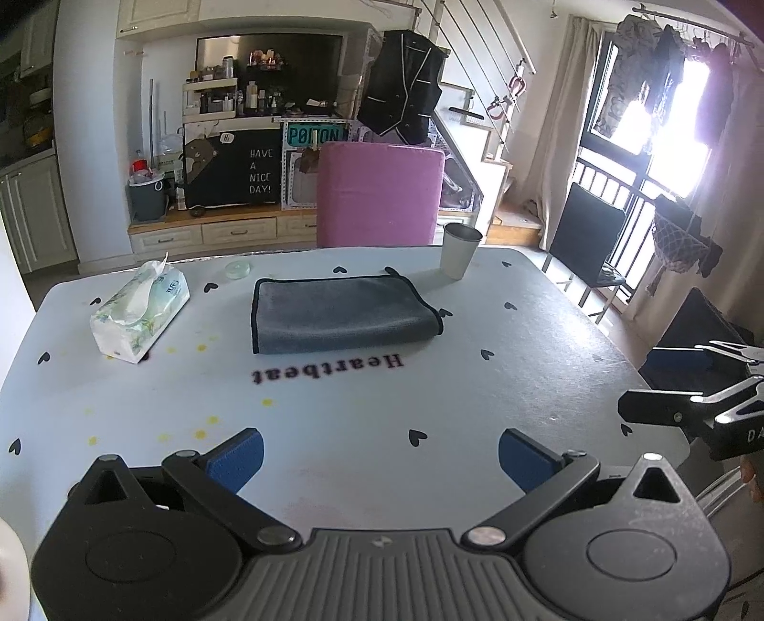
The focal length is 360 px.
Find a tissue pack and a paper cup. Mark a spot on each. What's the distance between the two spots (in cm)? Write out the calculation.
Tissue pack: pixel (125, 326), depth: about 40.9 cm
Paper cup: pixel (460, 240), depth: about 66.4 cm
Difference in the image plane: about 54.6 cm
Depth difference = 66.4 - 40.9 = 25.5 cm
Distance = sqrt(difference in the image plane^2 + depth difference^2) = sqrt(54.6^2 + 25.5^2) = 60.3 cm
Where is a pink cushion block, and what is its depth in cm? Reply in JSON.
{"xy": [377, 192], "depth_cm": 191.2}
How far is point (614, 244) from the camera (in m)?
1.508
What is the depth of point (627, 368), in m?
0.608
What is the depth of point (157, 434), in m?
0.373
